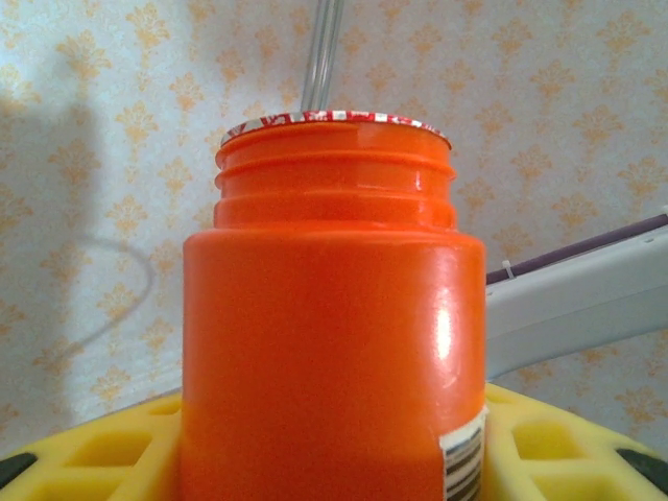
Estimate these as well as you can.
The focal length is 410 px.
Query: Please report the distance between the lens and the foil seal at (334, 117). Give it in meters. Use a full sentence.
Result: In camera coordinates, the foil seal at (334, 117) has a depth of 0.055 m.
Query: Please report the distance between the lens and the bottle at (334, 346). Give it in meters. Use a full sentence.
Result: In camera coordinates, the bottle at (334, 346) has a depth of 0.049 m.
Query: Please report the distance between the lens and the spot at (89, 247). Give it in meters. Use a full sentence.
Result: In camera coordinates, the spot at (89, 247) has a depth of 0.526 m.
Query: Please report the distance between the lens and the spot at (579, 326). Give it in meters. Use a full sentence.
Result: In camera coordinates, the spot at (579, 326) has a depth of 0.248 m.
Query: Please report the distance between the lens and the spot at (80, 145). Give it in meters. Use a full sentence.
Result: In camera coordinates, the spot at (80, 145) has a depth of 0.491 m.
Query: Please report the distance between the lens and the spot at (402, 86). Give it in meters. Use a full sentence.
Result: In camera coordinates, the spot at (402, 86) has a depth of 0.726 m.
